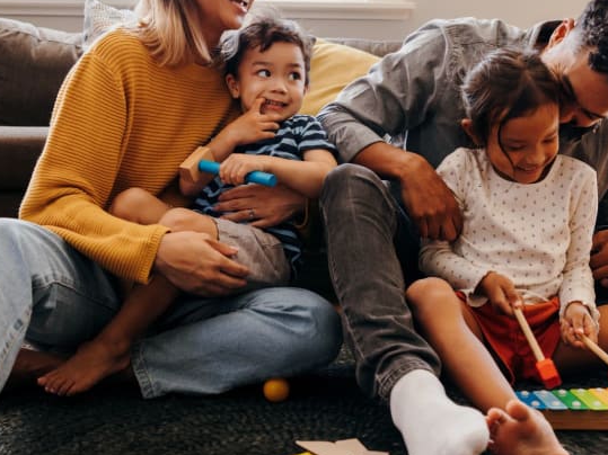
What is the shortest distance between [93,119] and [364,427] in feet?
1.87

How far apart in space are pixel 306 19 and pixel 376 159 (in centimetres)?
160

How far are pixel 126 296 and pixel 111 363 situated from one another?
3.9 inches

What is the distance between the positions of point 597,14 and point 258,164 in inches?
20.5

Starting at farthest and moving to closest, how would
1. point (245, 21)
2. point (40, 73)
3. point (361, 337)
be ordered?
point (40, 73), point (245, 21), point (361, 337)

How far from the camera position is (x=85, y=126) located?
118 cm

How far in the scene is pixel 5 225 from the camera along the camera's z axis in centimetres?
99

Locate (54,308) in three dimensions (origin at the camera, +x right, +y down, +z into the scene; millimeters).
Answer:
(-315, 102, 1054)

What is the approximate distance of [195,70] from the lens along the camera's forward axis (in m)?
1.32

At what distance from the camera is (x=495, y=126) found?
3.93 feet

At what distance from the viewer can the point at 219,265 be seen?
1126mm

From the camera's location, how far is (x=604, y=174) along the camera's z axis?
137 cm

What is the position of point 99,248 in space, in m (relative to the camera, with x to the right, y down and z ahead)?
(-0.27, 0.03, 1.09)

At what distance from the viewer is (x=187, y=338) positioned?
3.95 feet

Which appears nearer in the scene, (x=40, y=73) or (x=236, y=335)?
(x=236, y=335)

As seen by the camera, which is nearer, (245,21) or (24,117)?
(245,21)

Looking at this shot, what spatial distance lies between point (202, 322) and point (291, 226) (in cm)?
21

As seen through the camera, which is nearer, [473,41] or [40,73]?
[473,41]

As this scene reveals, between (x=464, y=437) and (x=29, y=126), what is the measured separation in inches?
70.1

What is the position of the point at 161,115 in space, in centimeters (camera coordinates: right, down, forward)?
(-22, -17, 127)

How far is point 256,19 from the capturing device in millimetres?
1342

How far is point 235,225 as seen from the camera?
1217mm

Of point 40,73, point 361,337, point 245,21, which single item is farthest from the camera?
point 40,73
